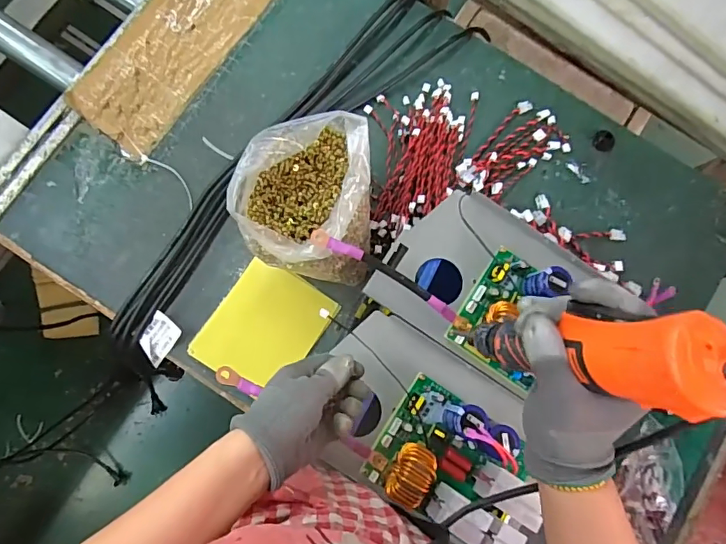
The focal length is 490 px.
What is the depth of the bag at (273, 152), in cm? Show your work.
Opposite edges: (326, 112), (326, 281)
Actual size: about 19.6 cm
Apparent size = 281 - 112 = 169 px
Depth = focal length * actual size / apparent size = 490 * 19.6 / 169 = 56.8 cm
